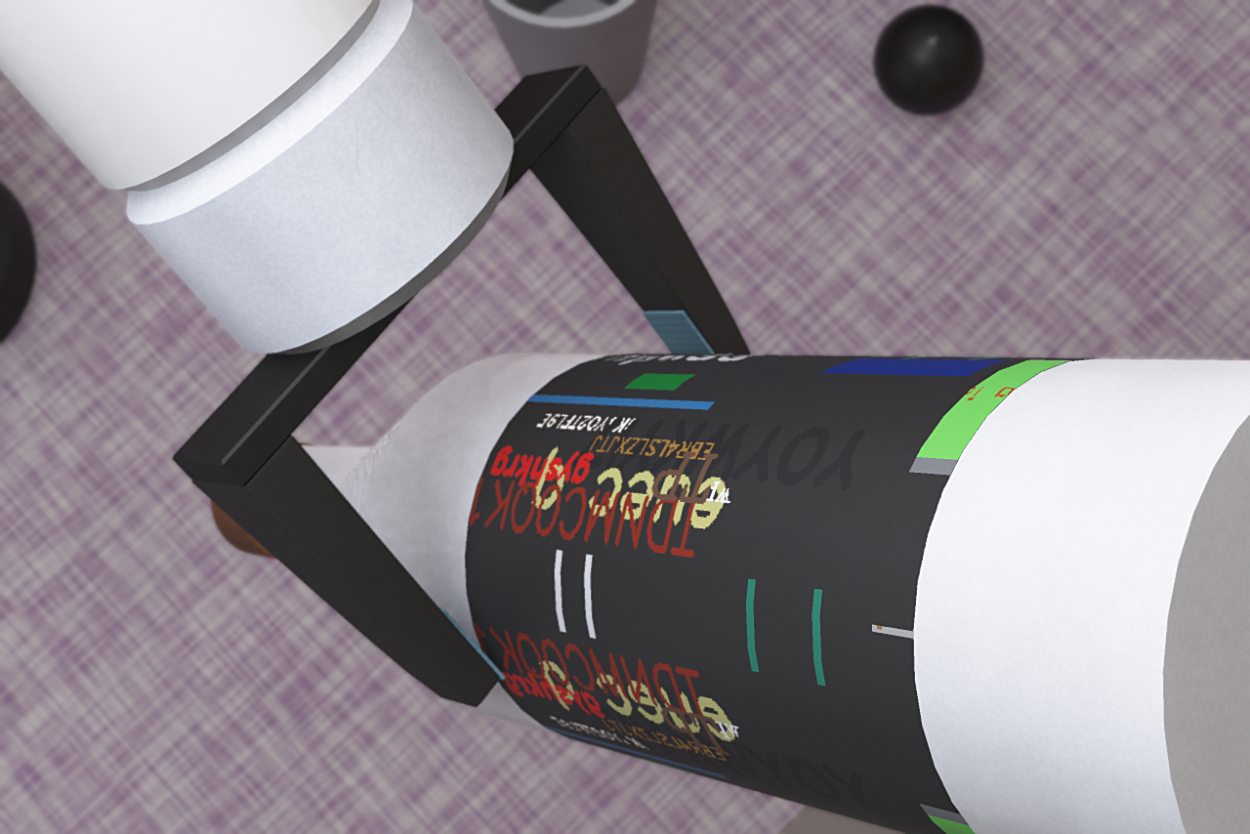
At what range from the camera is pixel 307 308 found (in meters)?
0.301

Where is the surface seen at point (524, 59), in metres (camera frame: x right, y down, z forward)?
(-0.034, -0.122, 0.640)

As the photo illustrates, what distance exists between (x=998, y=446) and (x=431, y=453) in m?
0.135

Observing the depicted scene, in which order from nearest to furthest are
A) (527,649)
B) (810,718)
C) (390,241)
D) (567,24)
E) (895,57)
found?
(810,718), (390,241), (527,649), (567,24), (895,57)

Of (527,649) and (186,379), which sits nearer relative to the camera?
(527,649)

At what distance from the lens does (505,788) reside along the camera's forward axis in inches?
25.31

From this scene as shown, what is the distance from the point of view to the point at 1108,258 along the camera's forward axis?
677mm

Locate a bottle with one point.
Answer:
[851, 573]

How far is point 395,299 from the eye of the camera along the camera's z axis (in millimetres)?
303

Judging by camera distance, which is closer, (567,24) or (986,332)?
(567,24)

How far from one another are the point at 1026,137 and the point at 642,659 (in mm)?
435

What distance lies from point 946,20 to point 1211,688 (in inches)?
18.27

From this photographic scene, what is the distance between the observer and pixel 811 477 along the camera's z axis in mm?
277

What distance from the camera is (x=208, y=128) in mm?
284

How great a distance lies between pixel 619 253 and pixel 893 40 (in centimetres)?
33.1

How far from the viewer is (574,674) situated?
1.054 ft

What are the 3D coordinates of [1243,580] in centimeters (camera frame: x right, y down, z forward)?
(7.7, 2.0, 23.2)

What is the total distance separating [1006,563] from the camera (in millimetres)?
244
